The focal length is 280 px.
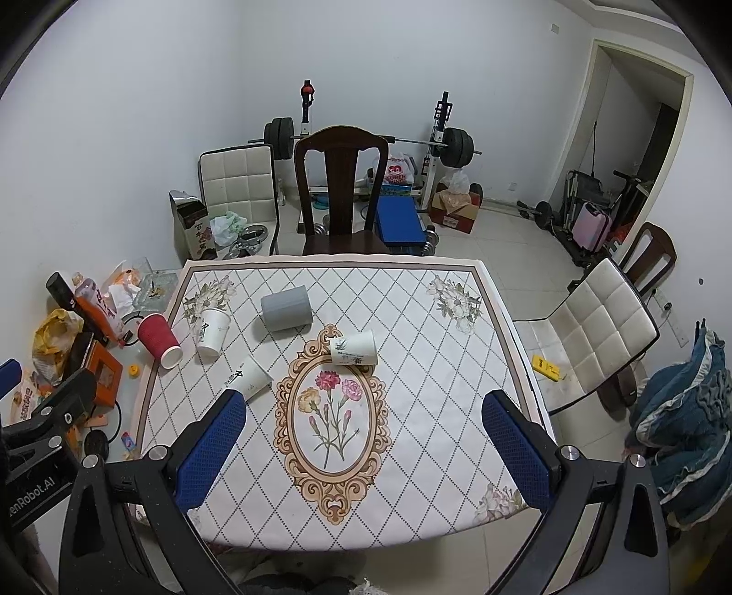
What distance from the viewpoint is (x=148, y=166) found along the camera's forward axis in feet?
2.327

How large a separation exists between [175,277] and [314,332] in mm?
451

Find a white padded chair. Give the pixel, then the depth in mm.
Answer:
(600, 330), 787 mm

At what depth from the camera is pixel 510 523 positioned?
2.686 feet

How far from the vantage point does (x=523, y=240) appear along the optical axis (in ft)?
7.200

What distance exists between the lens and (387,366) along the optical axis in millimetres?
562

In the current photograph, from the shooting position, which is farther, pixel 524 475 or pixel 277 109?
pixel 277 109

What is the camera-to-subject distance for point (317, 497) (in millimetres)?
390

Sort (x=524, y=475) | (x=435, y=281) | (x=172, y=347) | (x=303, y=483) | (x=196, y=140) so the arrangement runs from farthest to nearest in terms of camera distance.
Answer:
(x=196, y=140), (x=435, y=281), (x=172, y=347), (x=303, y=483), (x=524, y=475)

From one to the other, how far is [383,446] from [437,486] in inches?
4.90

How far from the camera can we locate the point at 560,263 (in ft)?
6.748

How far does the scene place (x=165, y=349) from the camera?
474mm

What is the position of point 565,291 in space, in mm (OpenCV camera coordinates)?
(1607, -154, 1819)

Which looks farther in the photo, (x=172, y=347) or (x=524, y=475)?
(x=172, y=347)

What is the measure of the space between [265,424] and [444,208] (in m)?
2.019

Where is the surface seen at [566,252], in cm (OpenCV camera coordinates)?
(197.9, -56.8, 219.1)

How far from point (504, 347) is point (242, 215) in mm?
1319

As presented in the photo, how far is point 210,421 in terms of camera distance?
0.081 metres
